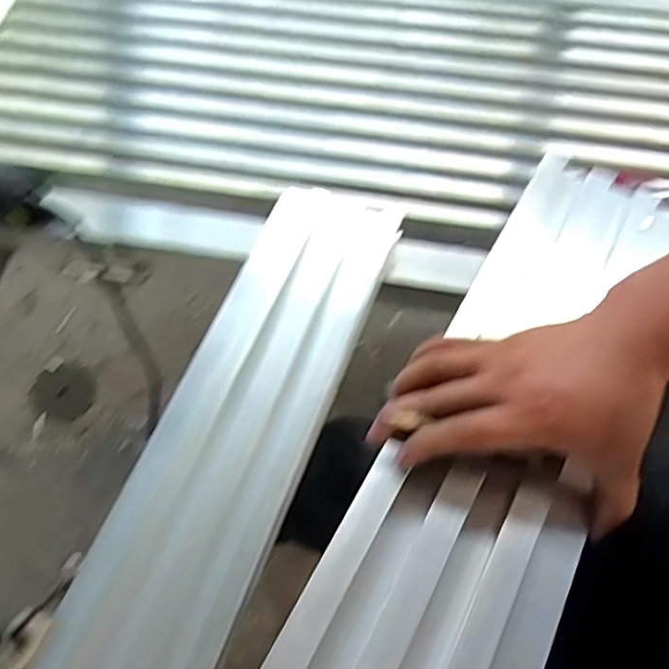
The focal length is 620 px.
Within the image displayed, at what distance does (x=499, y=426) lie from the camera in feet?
1.113

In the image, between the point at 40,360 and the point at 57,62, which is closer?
the point at 57,62

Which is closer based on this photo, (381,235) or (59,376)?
(381,235)

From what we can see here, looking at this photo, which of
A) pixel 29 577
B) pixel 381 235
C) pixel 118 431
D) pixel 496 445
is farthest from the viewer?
pixel 118 431

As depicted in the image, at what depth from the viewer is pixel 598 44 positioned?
824 millimetres

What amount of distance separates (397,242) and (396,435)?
33.2cm

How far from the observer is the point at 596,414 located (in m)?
0.341

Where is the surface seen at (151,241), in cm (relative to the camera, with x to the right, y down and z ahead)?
(-19.5, -9.9, 65.7)

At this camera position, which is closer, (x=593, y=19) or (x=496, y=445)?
(x=496, y=445)

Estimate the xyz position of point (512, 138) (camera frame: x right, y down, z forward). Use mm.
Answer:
(212, -233, 746)

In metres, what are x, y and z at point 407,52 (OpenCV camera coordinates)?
(0.094, -0.363, 0.802)

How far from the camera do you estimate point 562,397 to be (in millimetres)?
338

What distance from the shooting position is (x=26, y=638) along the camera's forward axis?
906 millimetres

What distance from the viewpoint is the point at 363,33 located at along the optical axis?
0.815 metres

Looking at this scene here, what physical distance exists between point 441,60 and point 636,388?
0.592 m

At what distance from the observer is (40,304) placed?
1139 millimetres

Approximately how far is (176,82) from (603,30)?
1.857 feet

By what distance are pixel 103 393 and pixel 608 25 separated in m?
0.968

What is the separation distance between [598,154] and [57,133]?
2.126 ft

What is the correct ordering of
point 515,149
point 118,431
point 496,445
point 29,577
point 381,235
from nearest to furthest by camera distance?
point 496,445, point 381,235, point 515,149, point 29,577, point 118,431

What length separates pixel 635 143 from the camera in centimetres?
74.4

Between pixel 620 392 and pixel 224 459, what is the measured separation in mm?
392

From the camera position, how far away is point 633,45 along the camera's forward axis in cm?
82.1
